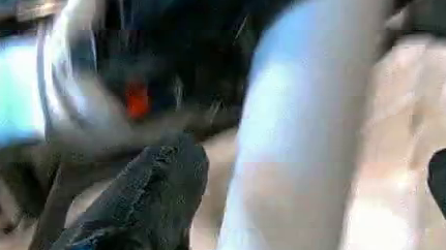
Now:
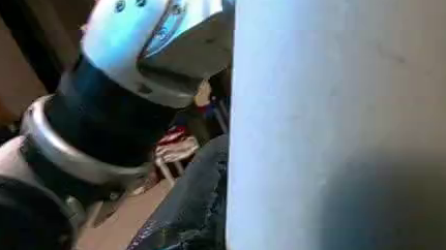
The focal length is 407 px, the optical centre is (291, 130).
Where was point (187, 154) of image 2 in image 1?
out of view
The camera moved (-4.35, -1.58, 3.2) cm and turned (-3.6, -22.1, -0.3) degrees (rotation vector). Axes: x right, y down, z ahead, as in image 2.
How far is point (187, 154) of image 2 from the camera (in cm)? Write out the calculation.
Same point in image 1: out of view, so can't triangulate
Depth by eye ≈ 221.0 cm
